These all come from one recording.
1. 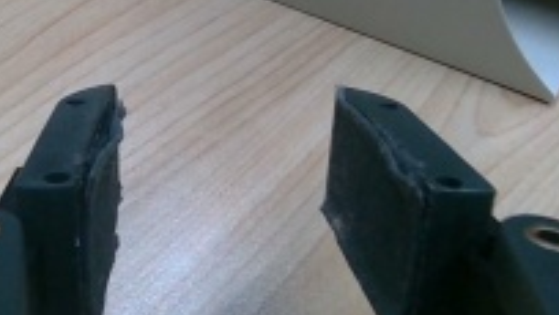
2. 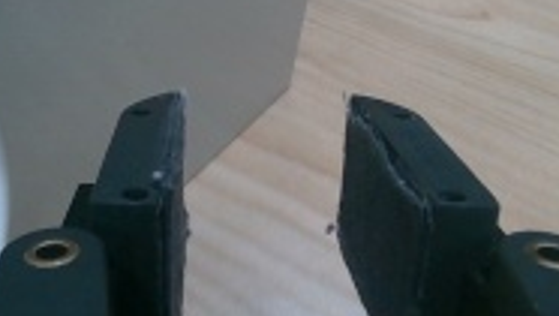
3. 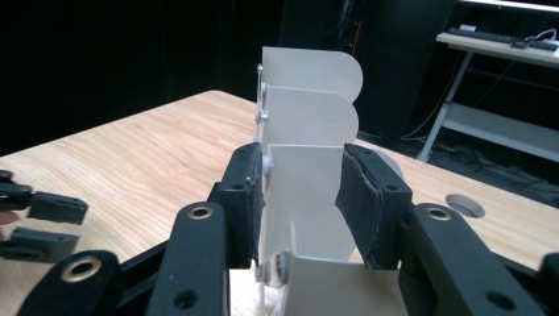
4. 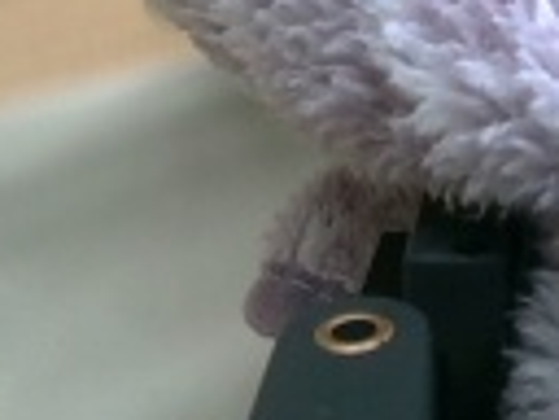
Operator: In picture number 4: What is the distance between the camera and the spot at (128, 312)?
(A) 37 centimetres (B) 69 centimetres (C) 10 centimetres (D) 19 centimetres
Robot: (D)
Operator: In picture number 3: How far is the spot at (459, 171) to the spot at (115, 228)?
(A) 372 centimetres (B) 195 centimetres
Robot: (B)
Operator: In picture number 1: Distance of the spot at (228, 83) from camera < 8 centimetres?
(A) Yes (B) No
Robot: (B)
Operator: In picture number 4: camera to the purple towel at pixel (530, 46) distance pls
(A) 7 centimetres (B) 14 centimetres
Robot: (A)
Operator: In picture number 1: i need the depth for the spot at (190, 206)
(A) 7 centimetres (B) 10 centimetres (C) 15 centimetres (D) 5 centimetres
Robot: (C)
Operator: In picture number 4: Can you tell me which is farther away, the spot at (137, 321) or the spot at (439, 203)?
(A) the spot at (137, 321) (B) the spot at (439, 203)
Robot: (A)
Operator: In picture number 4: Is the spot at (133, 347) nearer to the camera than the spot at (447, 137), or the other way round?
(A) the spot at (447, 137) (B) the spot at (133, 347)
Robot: (A)
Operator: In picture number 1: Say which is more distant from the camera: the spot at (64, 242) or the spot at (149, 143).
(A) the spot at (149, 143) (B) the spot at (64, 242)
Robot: (A)
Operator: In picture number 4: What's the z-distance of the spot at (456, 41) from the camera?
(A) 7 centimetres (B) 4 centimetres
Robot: (A)
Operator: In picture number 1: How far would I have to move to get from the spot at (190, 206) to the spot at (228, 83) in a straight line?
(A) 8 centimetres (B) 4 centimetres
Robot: (B)
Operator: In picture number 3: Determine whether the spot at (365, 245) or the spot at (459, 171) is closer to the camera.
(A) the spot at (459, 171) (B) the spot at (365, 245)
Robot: (B)
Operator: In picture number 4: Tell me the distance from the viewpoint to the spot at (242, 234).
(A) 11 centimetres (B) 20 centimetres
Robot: (B)
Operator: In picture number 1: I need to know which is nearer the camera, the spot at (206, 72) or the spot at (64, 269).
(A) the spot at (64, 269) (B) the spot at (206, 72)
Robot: (A)
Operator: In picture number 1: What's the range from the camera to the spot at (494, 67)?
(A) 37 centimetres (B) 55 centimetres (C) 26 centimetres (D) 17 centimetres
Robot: (D)
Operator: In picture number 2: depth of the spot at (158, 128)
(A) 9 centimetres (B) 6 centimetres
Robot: (A)
